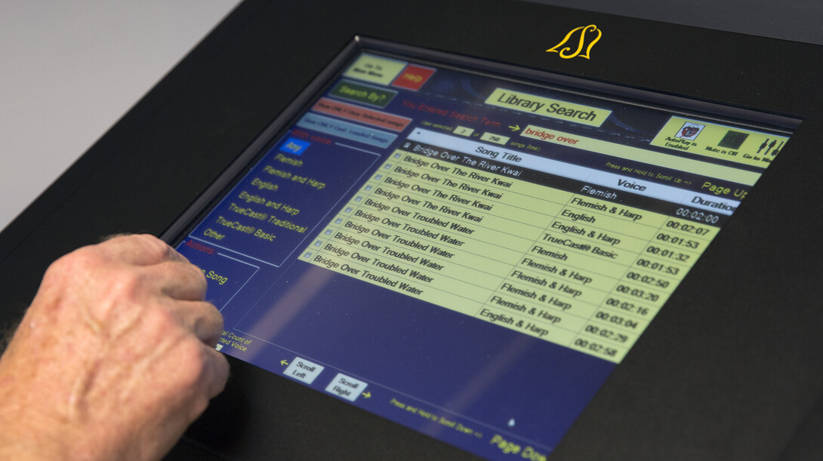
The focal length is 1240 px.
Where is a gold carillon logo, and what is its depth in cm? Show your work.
Position in the image: (581, 44)
Opposite edges: (546, 52), (599, 30)
Size in pixels = √((599 - 546)² + (52 - 30)²) = 57 px
Real size ≈ 2.9 cm
Depth = focal length · real size / size in pixels = 1240 · 2.9 / 57 = 63.1 cm
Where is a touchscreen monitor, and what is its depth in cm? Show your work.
Position in the image: (468, 239)
Opposite edges: (211, 284), (784, 145)
Size in pixels = √((784 - 211)² + (284 - 145)²) = 590 px
Real size ≈ 27.7 cm
Depth = focal length · real size / size in pixels = 1240 · 27.7 / 590 = 58.2 cm
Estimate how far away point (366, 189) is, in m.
0.63
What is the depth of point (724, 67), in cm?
57.8
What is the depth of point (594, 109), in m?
0.60
